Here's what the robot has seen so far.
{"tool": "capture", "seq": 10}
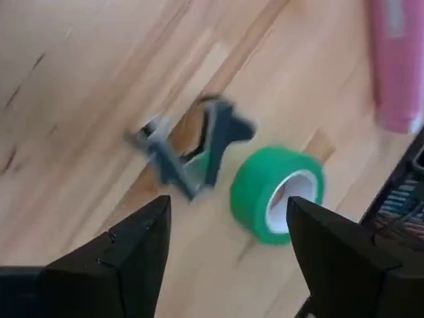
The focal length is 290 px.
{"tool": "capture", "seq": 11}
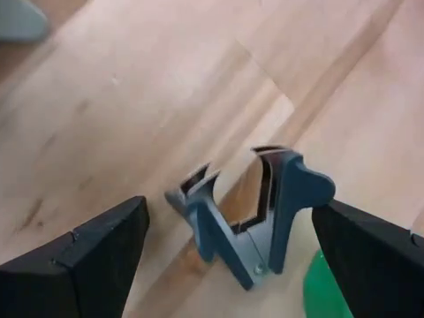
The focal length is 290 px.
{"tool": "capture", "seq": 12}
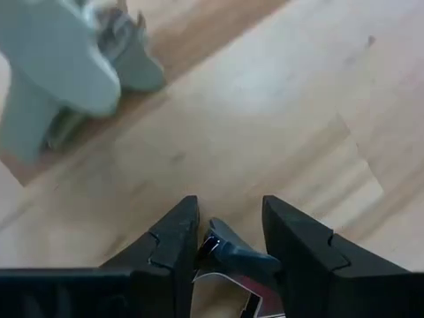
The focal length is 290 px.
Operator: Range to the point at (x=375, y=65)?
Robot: Approximately 111 mm.
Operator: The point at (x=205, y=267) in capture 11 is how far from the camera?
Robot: Approximately 117 mm.
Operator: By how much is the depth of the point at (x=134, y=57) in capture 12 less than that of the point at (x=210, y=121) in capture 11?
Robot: 29 mm.
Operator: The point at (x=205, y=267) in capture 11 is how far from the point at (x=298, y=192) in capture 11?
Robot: Approximately 49 mm.
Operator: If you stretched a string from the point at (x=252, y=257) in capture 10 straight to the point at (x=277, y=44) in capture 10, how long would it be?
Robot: Approximately 150 mm.
